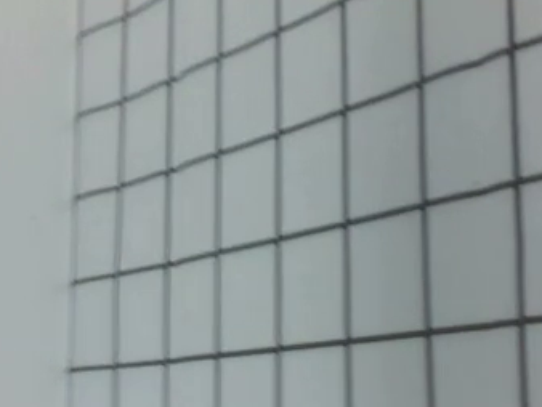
[request] How far away does point (534, 178) sit from the point where this was shot?
[reply] 43.2 cm
[request] Point (167, 37) and point (531, 72): which of them is farther from the lens?
[reply] point (167, 37)
[request] Say the depth of point (289, 303).
[reply] 52.5 cm
[request] Work out which of point (92, 111) and point (263, 183) is closer to the camera.
[reply] point (263, 183)
